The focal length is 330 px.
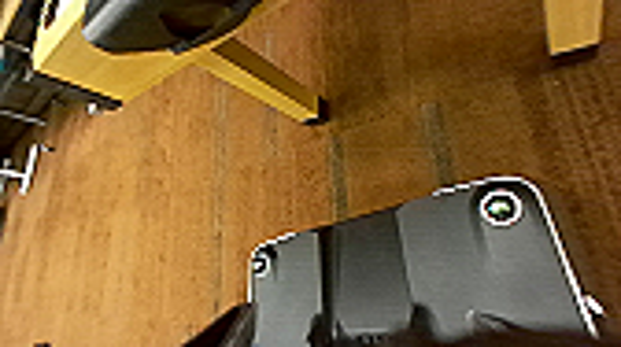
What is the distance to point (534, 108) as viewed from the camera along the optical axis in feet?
2.495

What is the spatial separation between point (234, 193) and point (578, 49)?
1173mm

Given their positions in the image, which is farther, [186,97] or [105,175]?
[105,175]

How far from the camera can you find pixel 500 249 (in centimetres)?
50.1

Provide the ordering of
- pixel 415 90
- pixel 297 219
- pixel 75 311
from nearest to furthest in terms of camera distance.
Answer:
1. pixel 415 90
2. pixel 297 219
3. pixel 75 311

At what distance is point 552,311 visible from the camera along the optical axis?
444 mm

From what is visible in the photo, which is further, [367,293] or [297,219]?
[297,219]

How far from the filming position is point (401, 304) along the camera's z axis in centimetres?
59.6

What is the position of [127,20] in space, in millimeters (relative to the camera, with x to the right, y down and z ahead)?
(-186, -157, 339)

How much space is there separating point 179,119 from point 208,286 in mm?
983

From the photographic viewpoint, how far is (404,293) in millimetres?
599

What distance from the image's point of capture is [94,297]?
2.062 meters

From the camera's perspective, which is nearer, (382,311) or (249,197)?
(382,311)

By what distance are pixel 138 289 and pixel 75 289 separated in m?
0.931

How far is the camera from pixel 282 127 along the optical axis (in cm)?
129.3

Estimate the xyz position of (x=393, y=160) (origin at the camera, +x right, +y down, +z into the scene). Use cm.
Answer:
(23.8, -3.7, 95.4)

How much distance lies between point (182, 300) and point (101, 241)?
1118mm

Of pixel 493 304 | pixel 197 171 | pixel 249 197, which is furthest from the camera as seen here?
pixel 197 171

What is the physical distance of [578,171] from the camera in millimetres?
685

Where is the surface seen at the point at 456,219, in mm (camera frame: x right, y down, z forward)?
(243, 77, 554)

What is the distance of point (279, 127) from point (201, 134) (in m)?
0.571

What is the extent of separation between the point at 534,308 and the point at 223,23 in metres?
0.537

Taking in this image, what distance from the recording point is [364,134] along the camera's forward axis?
40.95 inches
